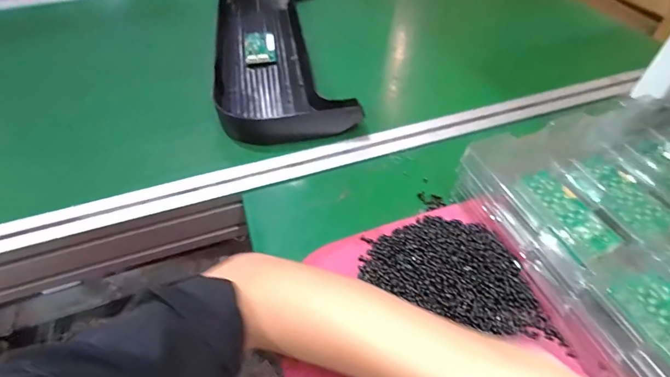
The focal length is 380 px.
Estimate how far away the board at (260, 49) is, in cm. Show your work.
Edge pixels: (258, 32), (258, 65)
Physical span ~ 5.5 cm
Apparent span = 65 - 32 = 33 px
Depth = focal length * physical span / apparent span = 380 * 5.5 / 33 = 63.3 cm
